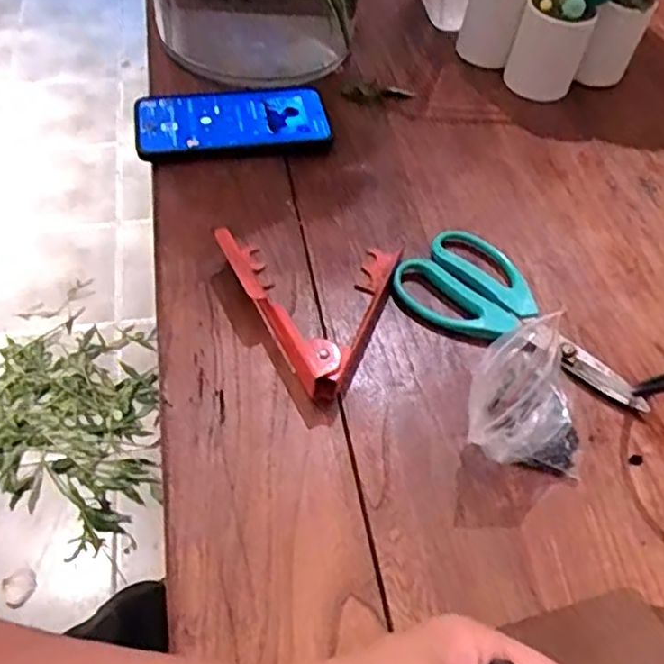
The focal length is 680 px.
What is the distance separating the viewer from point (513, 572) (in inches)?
14.43

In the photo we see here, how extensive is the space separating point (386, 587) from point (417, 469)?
2.82 inches

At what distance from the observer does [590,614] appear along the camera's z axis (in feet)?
1.119

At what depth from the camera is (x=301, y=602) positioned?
347 mm

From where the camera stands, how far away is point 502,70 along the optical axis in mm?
672

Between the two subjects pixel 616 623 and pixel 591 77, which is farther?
pixel 591 77

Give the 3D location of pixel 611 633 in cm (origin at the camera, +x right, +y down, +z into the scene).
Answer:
(13.6, 14.7, 33.2)

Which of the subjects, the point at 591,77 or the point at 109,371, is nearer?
the point at 591,77

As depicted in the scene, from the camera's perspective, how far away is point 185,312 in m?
0.450

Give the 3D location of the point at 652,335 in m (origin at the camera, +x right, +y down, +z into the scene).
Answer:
(0.226, 0.003, 0.480)

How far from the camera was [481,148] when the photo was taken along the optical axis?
0.601m

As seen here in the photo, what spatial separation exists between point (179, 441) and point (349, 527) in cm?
10.9

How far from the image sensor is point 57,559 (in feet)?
3.770

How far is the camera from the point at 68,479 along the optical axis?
1239mm

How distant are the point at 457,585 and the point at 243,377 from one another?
0.569ft

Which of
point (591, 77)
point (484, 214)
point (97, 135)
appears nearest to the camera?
point (484, 214)

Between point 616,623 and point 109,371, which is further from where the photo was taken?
point 109,371

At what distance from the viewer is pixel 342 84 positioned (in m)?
0.625

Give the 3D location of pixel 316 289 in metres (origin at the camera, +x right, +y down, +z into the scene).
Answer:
(-0.011, -0.030, 0.474)

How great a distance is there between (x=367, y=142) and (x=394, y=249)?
13.3cm

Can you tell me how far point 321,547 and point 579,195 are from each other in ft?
1.239

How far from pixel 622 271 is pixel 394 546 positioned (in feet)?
0.955

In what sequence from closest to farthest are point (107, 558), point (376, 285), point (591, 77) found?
point (376, 285)
point (591, 77)
point (107, 558)
